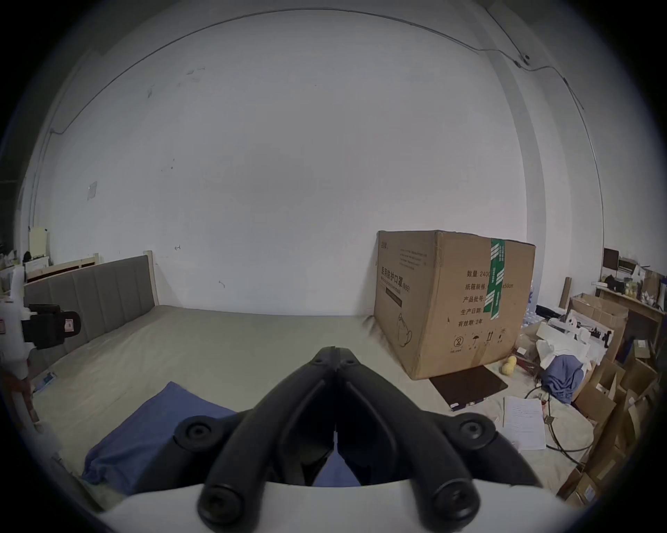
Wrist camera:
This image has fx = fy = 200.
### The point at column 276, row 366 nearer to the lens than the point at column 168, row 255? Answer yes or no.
Yes

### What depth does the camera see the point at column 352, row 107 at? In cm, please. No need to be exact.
95 cm

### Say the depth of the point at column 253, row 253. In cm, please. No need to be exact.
106 cm

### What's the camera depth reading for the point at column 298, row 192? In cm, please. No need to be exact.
103 cm

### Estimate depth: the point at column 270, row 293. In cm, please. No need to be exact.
110 cm

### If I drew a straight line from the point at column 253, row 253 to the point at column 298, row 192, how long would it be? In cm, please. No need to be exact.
43 cm

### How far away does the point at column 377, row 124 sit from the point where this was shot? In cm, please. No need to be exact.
98 cm

